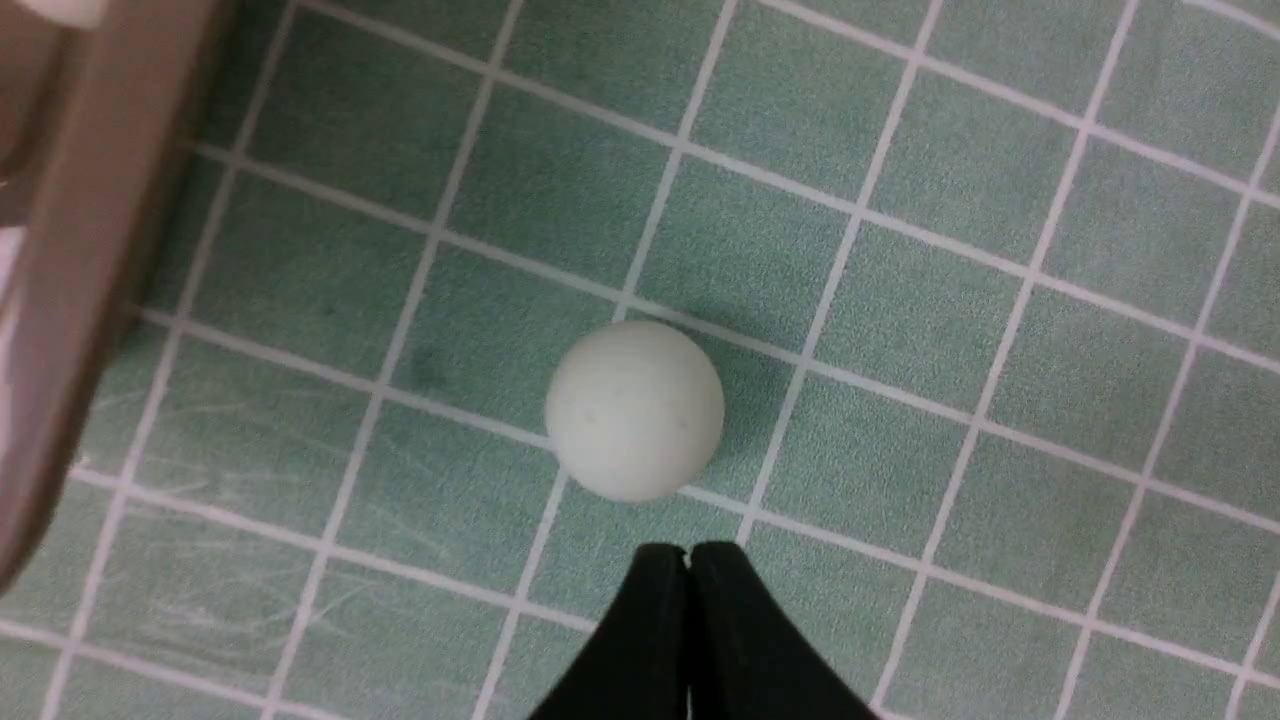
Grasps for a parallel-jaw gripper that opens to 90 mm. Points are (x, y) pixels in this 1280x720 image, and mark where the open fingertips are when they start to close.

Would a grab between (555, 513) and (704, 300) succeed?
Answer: Yes

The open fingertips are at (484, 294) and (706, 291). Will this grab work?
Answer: No

